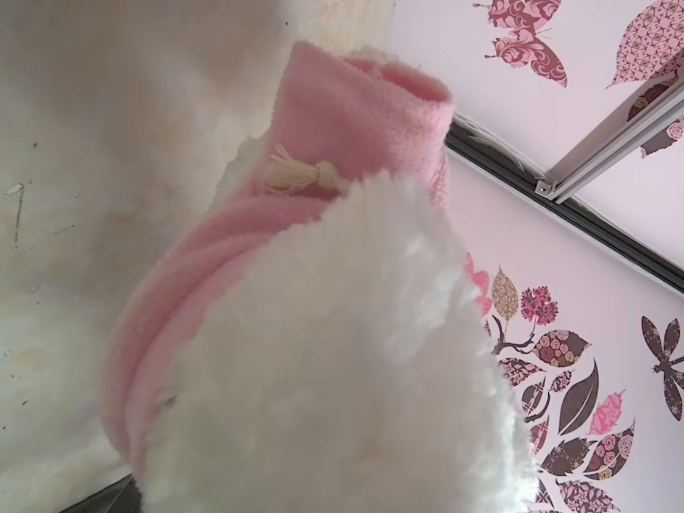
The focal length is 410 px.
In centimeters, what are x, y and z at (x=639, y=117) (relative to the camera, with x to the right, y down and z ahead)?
(44.8, -19.5, 55.9)

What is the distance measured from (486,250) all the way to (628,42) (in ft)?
1.375

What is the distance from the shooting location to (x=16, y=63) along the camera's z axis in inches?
7.56

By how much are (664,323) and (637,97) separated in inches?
19.79

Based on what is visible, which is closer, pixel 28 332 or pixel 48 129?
pixel 48 129

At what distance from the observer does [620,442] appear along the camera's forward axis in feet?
2.433

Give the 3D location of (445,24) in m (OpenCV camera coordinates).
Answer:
(0.176, -0.356, 0.673)

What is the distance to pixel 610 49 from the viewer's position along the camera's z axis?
0.539 m

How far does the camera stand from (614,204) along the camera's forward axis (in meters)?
0.763

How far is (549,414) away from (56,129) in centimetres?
84.7

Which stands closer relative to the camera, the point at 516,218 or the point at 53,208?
the point at 53,208

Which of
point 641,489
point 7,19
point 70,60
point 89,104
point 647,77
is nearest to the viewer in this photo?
point 7,19

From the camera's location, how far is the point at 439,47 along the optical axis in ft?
2.371

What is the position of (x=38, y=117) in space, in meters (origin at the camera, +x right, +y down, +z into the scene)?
(-0.133, -0.057, 0.212)

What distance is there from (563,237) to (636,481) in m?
0.492

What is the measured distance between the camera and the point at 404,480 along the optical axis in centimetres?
7.1

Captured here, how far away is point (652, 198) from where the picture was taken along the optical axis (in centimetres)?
69.1

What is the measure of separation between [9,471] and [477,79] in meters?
0.777

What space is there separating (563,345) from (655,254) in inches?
11.51

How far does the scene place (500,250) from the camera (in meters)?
0.831

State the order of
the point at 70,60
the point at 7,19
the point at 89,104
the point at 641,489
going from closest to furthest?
1. the point at 7,19
2. the point at 70,60
3. the point at 89,104
4. the point at 641,489

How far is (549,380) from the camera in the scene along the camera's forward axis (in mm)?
770

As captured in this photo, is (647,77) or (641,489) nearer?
(647,77)
